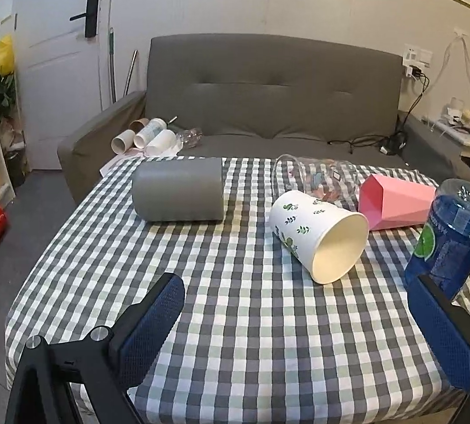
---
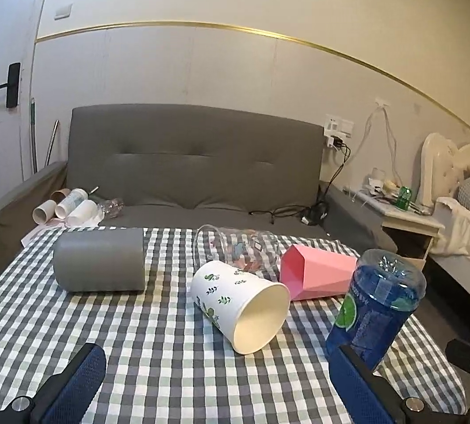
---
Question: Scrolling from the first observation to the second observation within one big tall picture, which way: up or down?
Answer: up

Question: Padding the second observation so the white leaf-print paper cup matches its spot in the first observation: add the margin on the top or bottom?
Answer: bottom

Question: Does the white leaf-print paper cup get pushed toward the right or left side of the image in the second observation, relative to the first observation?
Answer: left

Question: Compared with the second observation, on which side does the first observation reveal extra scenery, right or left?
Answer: left

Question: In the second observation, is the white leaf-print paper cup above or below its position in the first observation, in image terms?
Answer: below

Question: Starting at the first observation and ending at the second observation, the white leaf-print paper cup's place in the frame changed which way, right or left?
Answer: left

